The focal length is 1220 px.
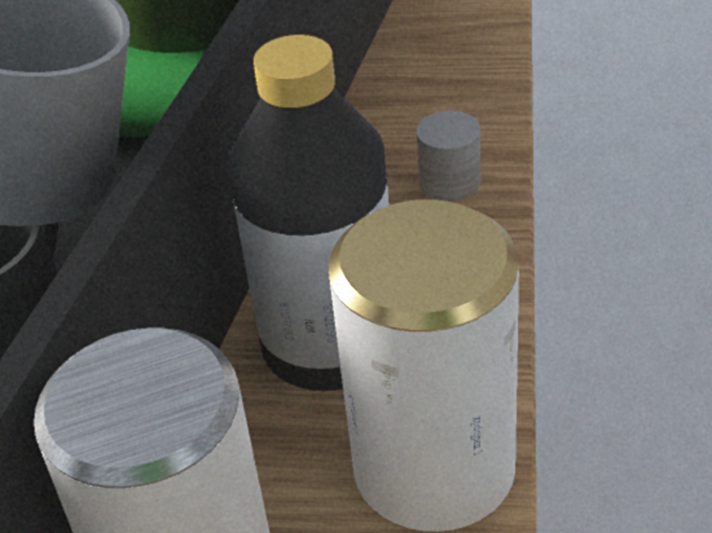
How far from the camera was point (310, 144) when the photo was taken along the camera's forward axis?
1.526 ft

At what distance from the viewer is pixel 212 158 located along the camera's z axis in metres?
0.526

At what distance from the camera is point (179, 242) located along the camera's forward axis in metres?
0.504

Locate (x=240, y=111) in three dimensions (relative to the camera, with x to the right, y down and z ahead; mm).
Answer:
(-53, -70, 550)

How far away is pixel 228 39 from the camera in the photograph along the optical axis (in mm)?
540

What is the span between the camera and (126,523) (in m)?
0.377

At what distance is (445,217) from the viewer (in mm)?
437

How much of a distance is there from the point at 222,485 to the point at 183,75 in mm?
308

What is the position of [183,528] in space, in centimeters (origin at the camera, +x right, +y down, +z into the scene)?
(-5.5, 8.3, 38.4)

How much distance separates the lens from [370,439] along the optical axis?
0.456m

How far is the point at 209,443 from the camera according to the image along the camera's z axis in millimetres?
373

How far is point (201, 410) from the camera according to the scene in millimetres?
379

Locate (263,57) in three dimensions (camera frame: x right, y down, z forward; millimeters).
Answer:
(-35, -80, 462)
